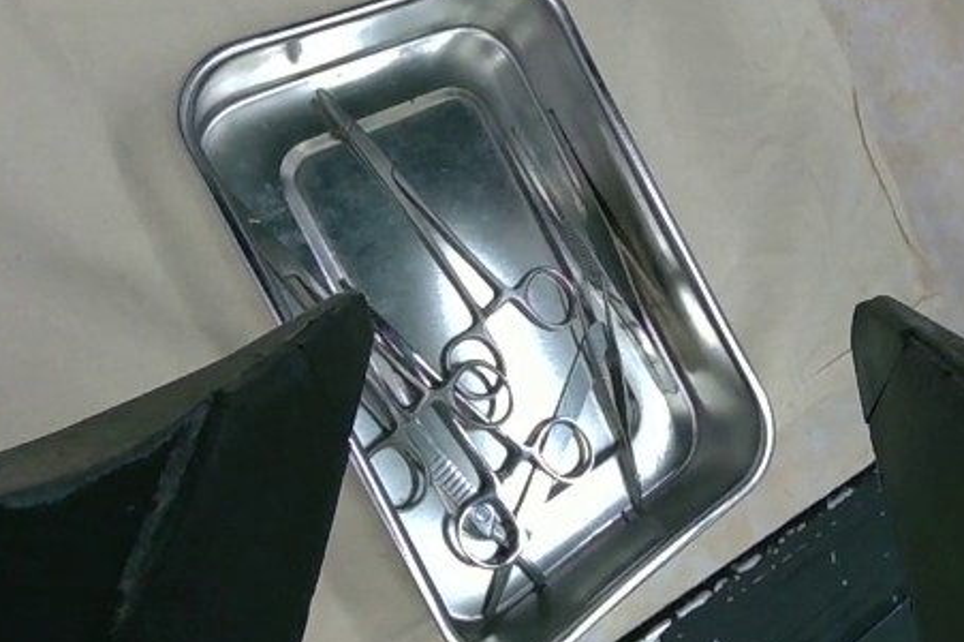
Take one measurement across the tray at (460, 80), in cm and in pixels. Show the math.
Real size ≈ 24.0 cm
Edges: (342, 12), (638, 581)
Size in pixels = sqrt((638 - 342)^2 + (581 - 12)^2) = 641 px
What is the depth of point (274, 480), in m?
0.11
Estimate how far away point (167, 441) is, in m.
0.09
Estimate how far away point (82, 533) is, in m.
0.07
